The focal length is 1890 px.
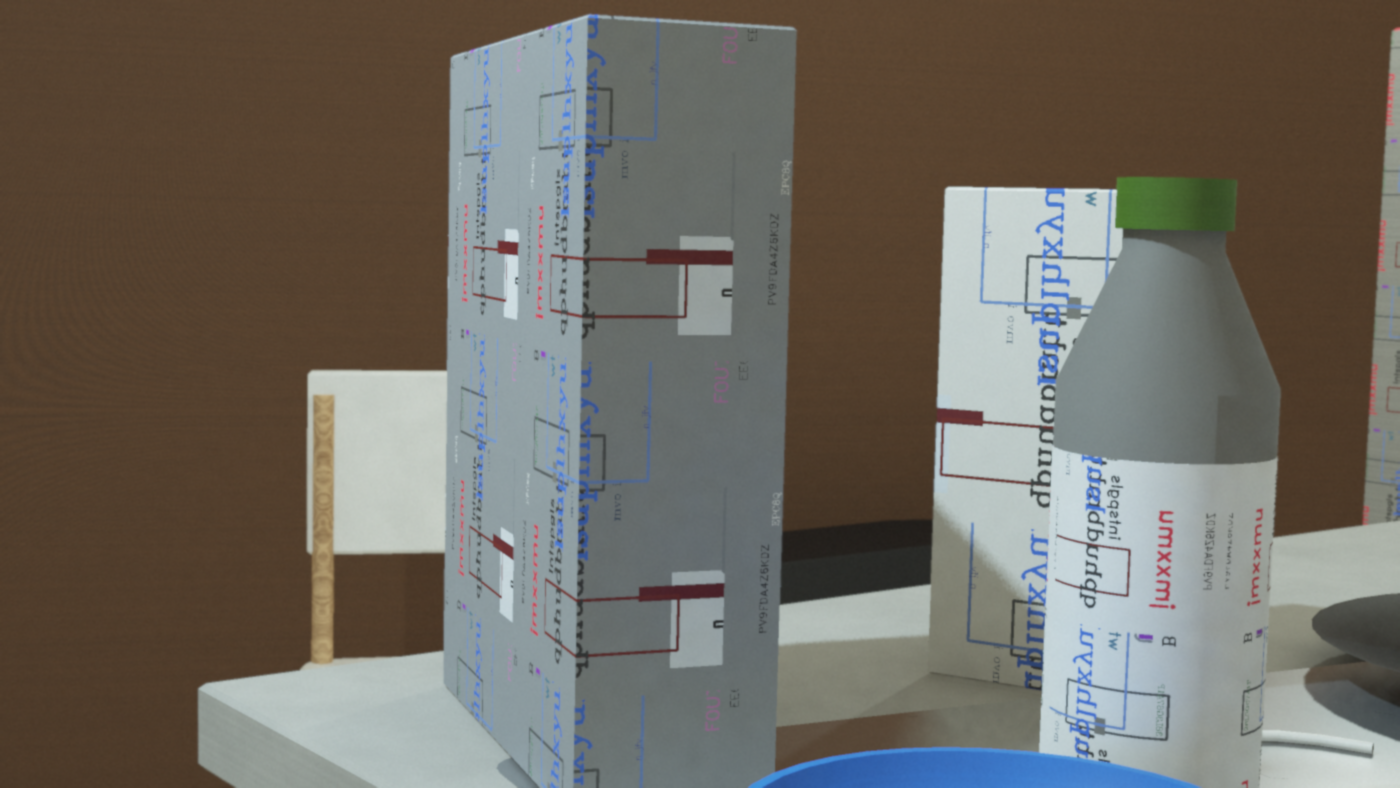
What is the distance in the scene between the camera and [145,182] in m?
3.082

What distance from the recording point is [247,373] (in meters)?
3.150

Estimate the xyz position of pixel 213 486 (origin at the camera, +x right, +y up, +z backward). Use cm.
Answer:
(-81.4, -15.5, -315.5)

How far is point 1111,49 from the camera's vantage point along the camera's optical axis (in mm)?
3446

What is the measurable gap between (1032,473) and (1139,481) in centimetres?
18.5

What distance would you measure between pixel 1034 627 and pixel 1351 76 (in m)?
3.188

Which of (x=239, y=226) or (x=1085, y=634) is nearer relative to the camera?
(x=1085, y=634)

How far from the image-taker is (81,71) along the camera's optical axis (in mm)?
3043

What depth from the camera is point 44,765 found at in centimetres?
313.7

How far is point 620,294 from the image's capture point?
49.0 cm

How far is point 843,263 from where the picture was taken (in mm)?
3369

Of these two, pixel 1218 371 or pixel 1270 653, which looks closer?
pixel 1218 371

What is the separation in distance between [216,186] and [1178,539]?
2.822 meters

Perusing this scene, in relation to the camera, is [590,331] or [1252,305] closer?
[590,331]

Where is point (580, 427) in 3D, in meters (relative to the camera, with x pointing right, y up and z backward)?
(-0.031, -0.009, -0.489)

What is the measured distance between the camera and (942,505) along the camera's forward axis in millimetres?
669

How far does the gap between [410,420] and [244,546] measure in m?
0.791

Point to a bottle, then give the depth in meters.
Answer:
[1163,504], 0.465 meters
